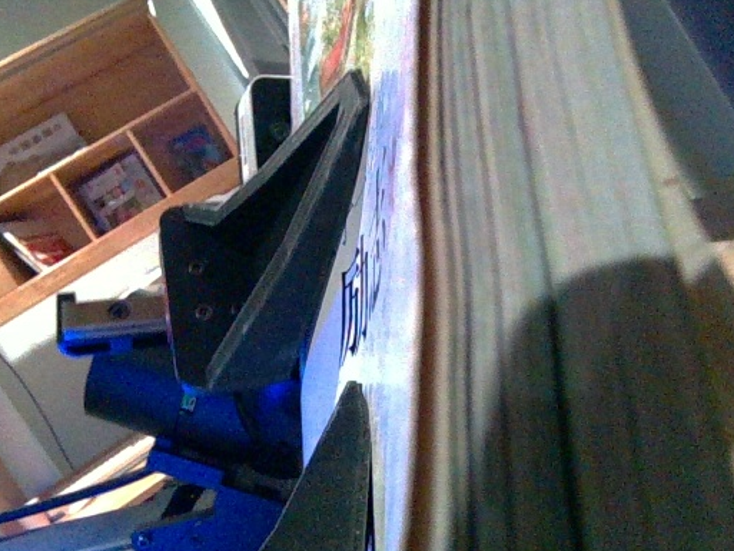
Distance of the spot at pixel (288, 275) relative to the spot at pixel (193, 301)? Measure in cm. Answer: My estimate is 3.8 centimetres.
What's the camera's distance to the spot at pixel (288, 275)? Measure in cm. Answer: Around 14.1 centimetres.
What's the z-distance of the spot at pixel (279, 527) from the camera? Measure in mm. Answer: Around 66 millimetres.
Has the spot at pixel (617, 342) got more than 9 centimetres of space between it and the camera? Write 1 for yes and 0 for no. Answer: 0
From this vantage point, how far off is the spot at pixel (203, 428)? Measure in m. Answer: Close to 0.218 metres.
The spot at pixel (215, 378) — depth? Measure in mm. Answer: 157 millimetres or so.
